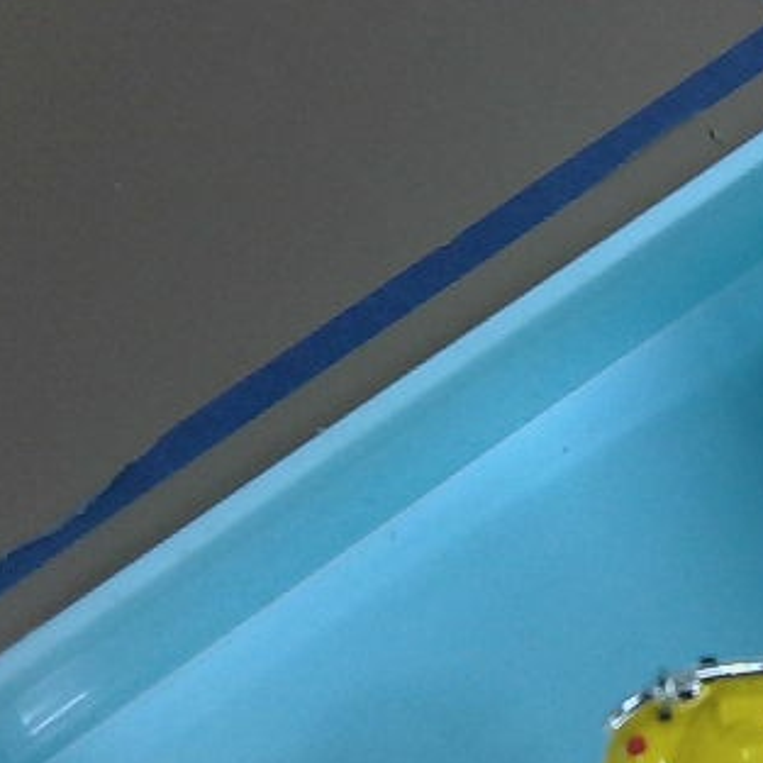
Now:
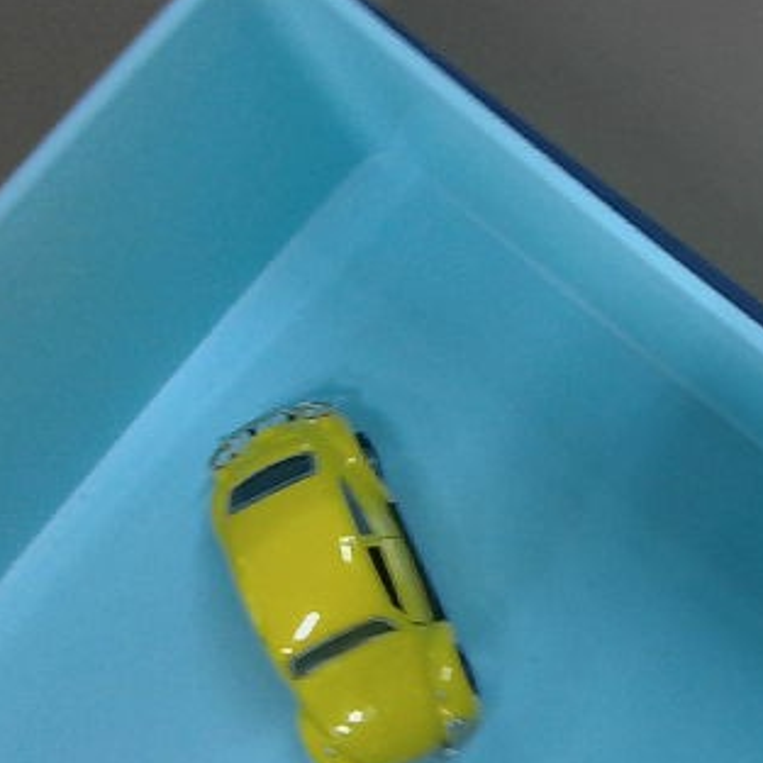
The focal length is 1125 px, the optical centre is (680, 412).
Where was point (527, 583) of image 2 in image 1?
out of view
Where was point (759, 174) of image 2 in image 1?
out of view
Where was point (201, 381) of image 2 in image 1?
[563, 453]
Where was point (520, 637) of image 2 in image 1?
out of view
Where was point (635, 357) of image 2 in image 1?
out of view
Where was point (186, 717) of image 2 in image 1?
out of view
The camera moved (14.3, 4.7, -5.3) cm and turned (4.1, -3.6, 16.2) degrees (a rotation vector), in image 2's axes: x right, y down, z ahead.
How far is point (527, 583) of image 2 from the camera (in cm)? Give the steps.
In image 1: out of view, so can't triangulate
Depth ~ 33.8 cm
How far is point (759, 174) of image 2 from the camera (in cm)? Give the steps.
In image 1: out of view, so can't triangulate
Depth ~ 35.7 cm
